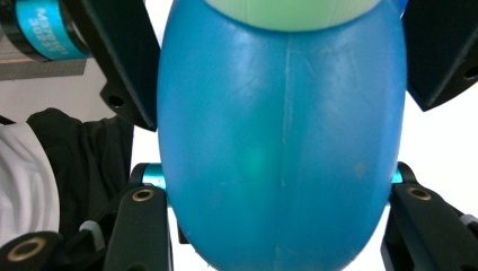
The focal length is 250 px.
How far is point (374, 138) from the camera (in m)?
0.054
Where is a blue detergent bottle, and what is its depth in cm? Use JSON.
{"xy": [281, 99], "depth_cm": 5.0}
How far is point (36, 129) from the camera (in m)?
0.344
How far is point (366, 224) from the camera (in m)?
0.063
